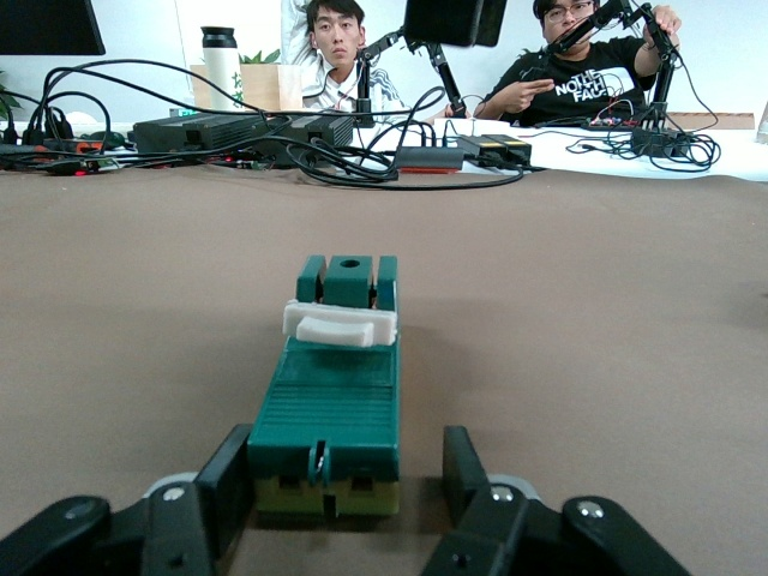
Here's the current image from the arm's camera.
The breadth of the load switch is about 1.7 inches.
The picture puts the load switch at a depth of 5.8 inches.
